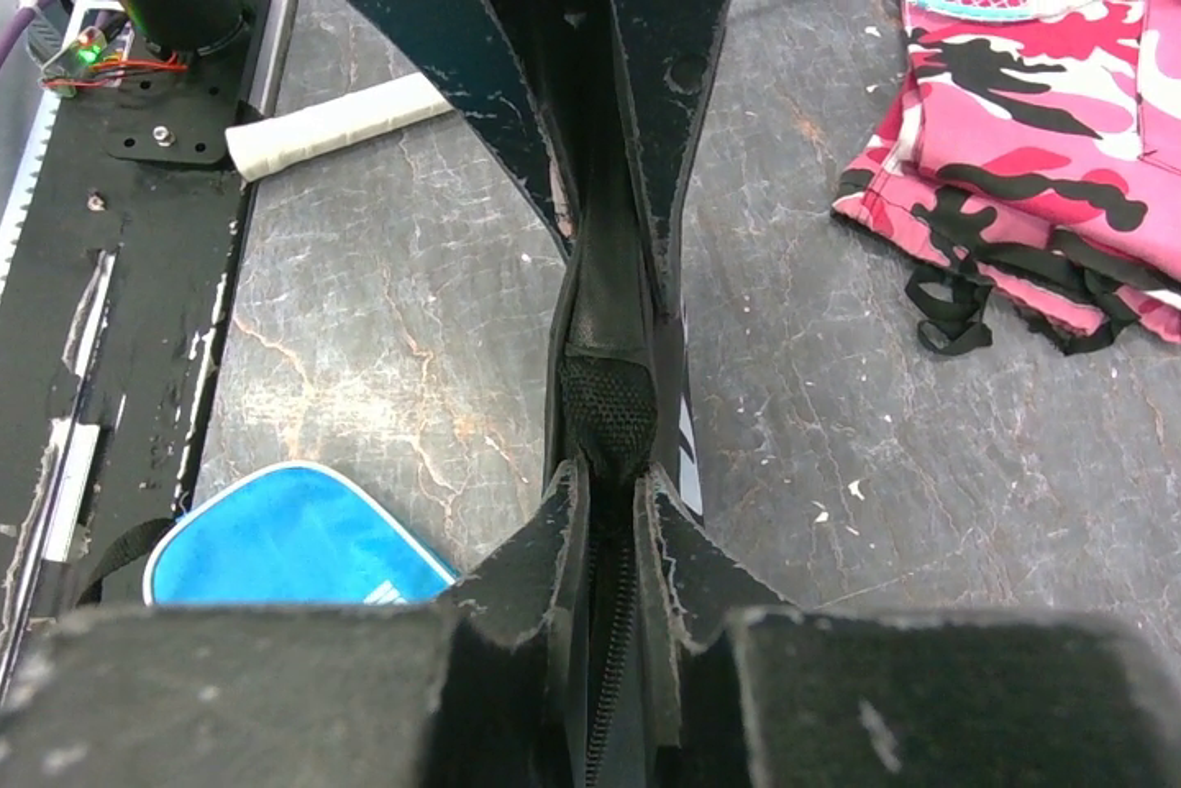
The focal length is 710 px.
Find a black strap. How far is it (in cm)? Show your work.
Position in the image: (146, 534)
Edges: (77, 599), (162, 517)
Span in the image = √((162 - 77)² + (599 - 517)²) = 118 px
True span ≈ 5.9 cm
Distance from the camera = focal length × true span / span in the image = 710 × 5.9 / 118 = 35.5 cm
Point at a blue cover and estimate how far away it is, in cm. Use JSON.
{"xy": [291, 540], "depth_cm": 33.5}
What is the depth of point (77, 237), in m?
0.395
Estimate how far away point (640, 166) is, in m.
0.146
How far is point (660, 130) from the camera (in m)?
0.139
